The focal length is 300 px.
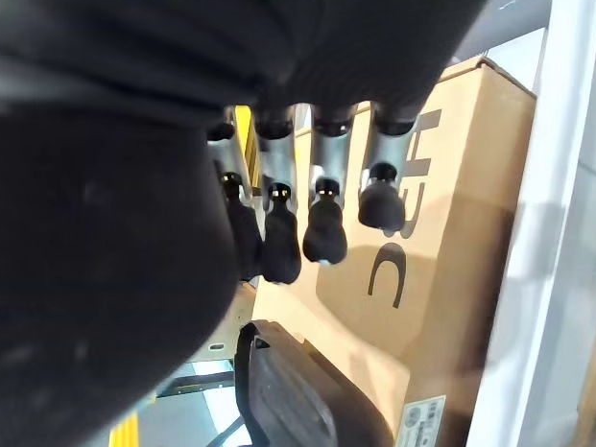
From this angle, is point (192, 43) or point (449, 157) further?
point (449, 157)

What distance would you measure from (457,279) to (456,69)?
164 millimetres

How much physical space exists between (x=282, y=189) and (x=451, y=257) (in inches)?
6.73

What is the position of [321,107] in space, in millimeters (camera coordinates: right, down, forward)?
(7, -35, 93)

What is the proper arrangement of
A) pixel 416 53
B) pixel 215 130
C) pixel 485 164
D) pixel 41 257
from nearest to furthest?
pixel 41 257 < pixel 416 53 < pixel 215 130 < pixel 485 164

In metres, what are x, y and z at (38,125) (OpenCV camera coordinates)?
(-0.042, -0.016, 0.048)

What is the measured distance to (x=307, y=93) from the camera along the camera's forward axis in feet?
0.267

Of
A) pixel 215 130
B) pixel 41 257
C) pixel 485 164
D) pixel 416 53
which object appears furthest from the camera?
pixel 485 164

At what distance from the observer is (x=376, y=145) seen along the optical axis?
0.394 feet

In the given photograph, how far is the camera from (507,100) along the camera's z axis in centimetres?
23.4

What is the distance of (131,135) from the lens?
0.181 ft

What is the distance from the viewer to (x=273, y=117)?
102 mm

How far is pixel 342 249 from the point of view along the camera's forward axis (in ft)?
0.410

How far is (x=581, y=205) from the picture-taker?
0.781 ft

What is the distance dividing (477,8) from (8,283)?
10.8 cm

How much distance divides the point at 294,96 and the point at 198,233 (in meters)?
0.045

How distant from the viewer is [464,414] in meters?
0.262

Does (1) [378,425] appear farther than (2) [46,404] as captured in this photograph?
Yes

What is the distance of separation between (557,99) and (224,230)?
285mm

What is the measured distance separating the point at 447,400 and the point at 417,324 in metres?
0.075

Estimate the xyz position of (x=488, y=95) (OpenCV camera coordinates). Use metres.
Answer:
(0.140, -0.094, 0.234)

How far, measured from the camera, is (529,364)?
23.9 centimetres

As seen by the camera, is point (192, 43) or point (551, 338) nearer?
point (192, 43)
